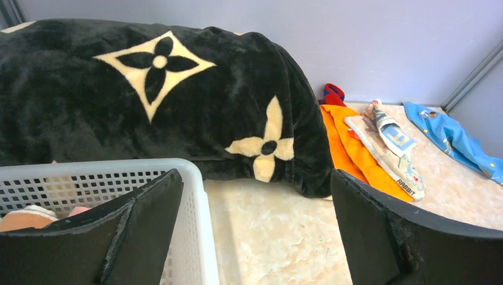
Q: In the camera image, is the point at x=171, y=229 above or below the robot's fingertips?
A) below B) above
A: A
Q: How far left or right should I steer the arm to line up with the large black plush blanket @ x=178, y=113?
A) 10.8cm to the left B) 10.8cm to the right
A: A
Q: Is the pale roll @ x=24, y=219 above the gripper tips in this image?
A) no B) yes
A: A
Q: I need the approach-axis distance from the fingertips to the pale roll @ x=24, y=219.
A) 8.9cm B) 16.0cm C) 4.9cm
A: C
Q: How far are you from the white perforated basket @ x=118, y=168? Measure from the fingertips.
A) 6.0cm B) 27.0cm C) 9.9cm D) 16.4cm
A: B
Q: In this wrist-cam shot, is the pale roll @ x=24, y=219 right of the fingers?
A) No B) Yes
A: A
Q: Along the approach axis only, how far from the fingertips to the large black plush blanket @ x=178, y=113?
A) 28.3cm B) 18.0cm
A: B
